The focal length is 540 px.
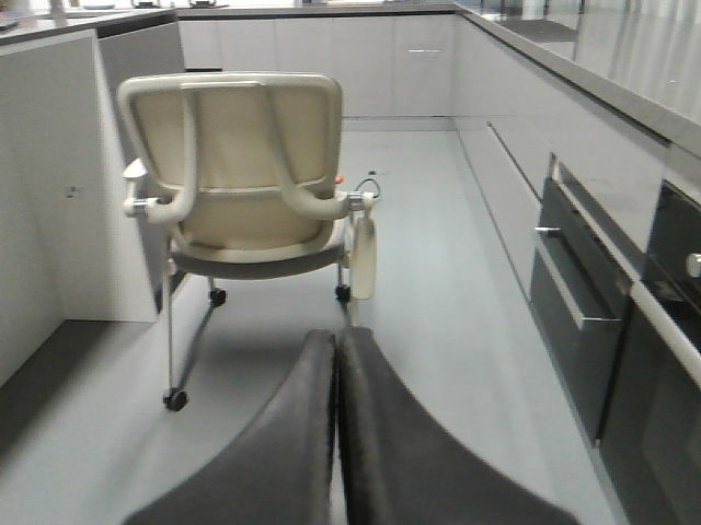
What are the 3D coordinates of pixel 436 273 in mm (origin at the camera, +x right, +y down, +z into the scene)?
(363, 134, 2016)

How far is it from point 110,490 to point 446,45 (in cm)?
329.0

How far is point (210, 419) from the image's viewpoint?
1.36 m

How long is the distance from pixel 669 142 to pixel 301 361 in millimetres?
830

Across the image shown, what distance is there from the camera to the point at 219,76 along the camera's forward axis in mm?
963

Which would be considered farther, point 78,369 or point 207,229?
point 78,369

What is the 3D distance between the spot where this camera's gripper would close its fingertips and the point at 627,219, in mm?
940

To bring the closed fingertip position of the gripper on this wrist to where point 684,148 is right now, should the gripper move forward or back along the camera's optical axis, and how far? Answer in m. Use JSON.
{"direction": "forward", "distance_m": 0.601}

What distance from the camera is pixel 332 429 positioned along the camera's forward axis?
9.7cm

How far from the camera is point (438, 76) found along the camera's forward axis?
3739mm

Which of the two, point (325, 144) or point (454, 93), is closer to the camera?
point (325, 144)

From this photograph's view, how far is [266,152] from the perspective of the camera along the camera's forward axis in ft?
3.51

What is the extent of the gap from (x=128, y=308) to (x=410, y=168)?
73.54 inches

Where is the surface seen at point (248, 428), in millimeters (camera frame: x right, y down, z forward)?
(-13, 28, 79)

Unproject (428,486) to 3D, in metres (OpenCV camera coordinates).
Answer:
(0.011, 0.029, 0.064)

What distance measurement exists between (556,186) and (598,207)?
0.980ft

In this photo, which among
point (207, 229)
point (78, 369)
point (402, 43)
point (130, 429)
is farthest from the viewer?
point (402, 43)

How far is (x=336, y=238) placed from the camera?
4.260ft

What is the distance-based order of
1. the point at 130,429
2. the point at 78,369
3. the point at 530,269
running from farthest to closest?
the point at 530,269 → the point at 78,369 → the point at 130,429

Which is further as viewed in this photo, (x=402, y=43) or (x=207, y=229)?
(x=402, y=43)

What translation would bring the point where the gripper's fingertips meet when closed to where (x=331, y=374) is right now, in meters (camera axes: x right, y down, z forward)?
(-0.002, -0.006, -0.024)

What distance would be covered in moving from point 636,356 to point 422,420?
98.0cm

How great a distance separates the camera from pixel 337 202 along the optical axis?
115.7cm

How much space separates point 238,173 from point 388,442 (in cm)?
105.8

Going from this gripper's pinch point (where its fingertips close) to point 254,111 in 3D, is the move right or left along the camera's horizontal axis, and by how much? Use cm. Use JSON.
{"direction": "left", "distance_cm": 15.7}

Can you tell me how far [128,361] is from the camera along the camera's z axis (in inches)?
62.27

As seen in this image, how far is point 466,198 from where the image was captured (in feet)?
8.81
